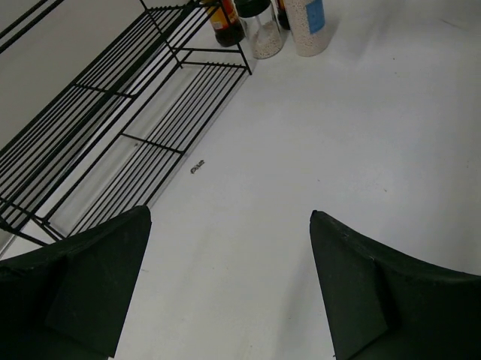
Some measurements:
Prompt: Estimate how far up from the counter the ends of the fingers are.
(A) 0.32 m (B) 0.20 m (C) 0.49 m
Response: B

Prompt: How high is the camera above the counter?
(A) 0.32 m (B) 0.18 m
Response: A

